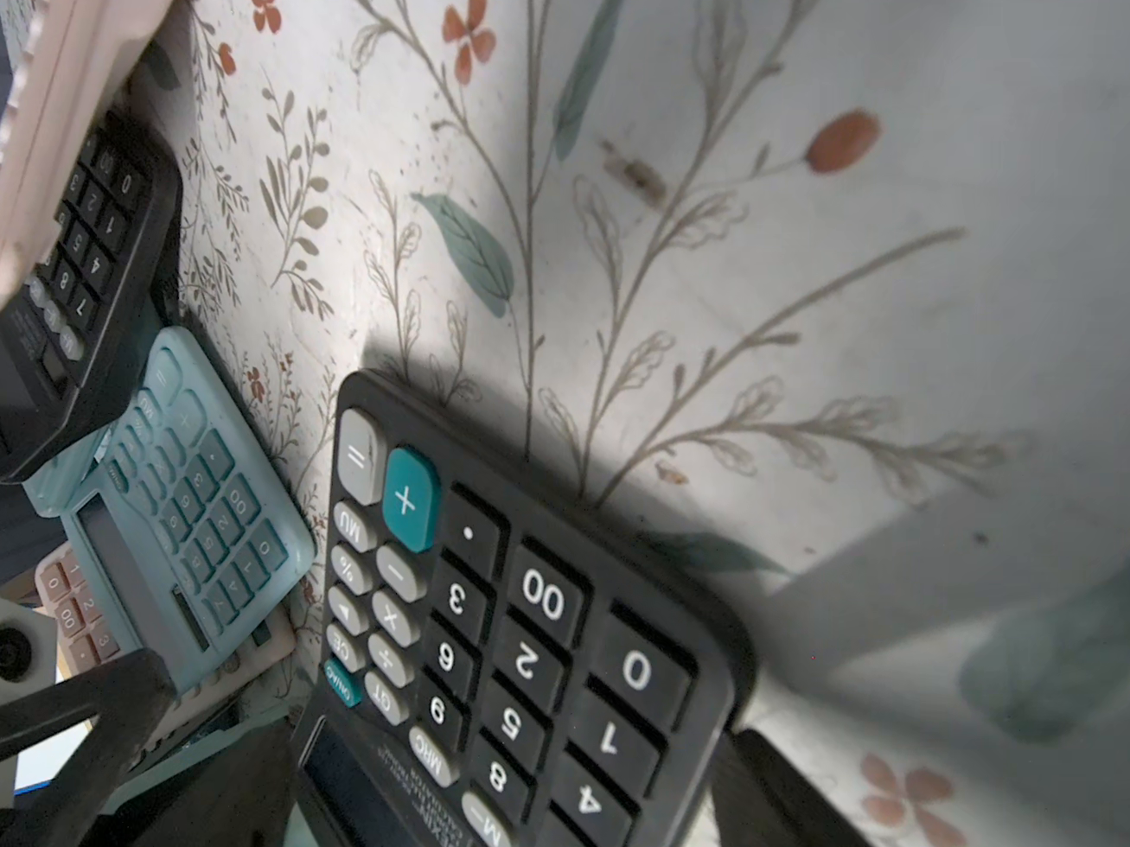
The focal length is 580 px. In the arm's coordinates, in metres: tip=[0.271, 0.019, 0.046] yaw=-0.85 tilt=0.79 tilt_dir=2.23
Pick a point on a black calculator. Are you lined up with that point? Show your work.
Black calculator: pixel (513, 664)
Spot straight below the gripper: (603, 672)
Offset right in the image ≈ -0.021 m
Offset up in the image ≈ -0.011 m
Image right, in the arm's axes = (cos(yaw), sin(yaw)) = (cos(-0.85), sin(-0.85)) = (0.660, -0.751)
Image up, in the arm's axes = (-sin(yaw), cos(yaw)) = (0.751, 0.660)
Move = offset right * image right + offset up * image up = -0.021 * (0.660, -0.751) + (-0.011) * (0.751, 0.660) = (-0.022, 0.009) m
Target = tip + move = (0.271, 0.019) + (-0.022, 0.009) = (0.249, 0.028) m
Length of the move = sqrt((-0.022)^2 + 0.009^2) = 0.024 m
Lined up (within 0.02 m)? 0.024 >= 0.02, so no
